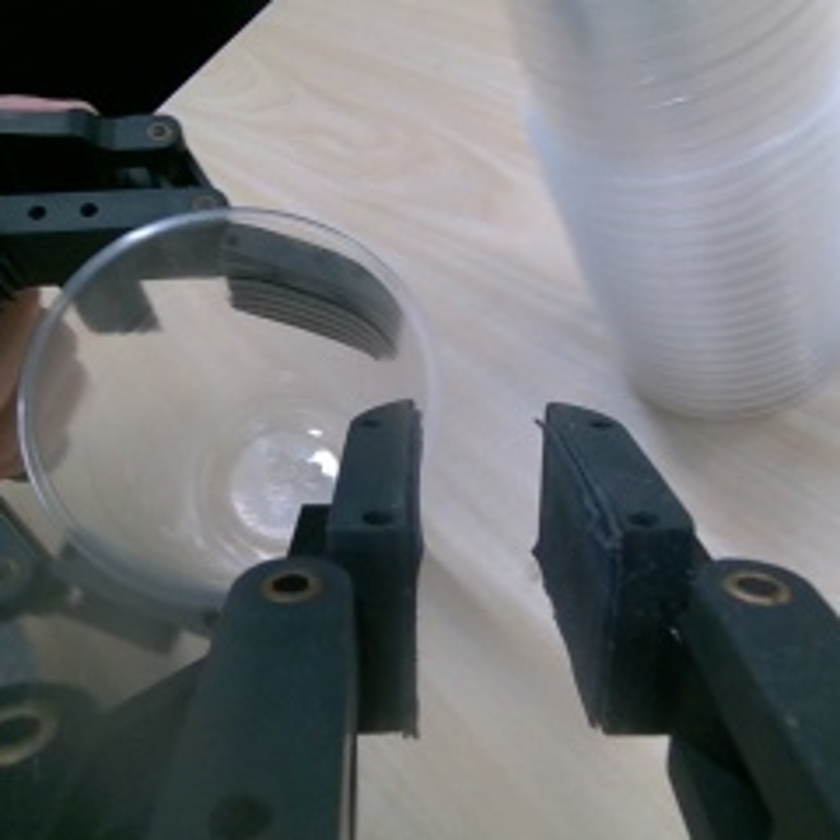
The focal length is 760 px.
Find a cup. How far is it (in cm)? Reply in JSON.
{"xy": [232, 330], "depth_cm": 16.1}
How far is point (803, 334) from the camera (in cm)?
18.5
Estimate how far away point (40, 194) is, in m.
0.154
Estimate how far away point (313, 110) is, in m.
0.397
